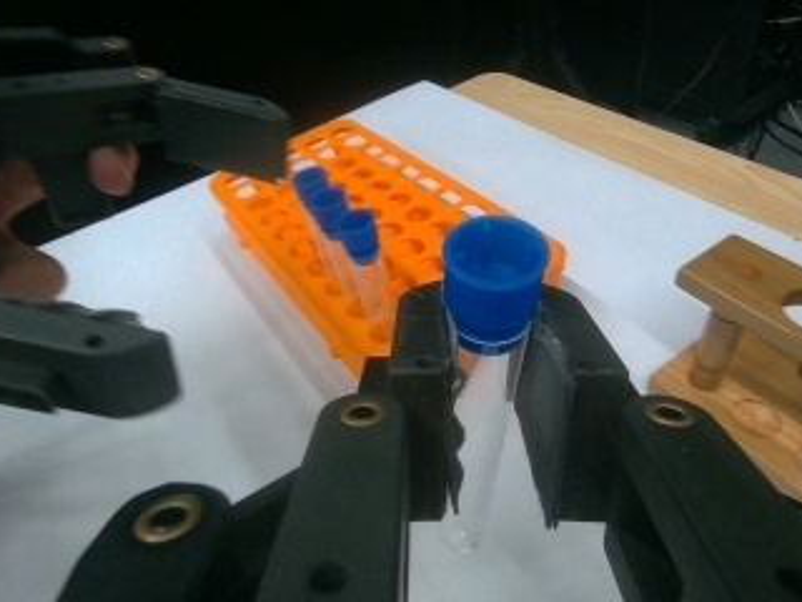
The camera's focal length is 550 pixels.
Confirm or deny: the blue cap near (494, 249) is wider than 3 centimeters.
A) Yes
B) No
B

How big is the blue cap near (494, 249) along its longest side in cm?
1.7 centimeters

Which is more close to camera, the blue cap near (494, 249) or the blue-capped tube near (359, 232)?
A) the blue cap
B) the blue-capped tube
A

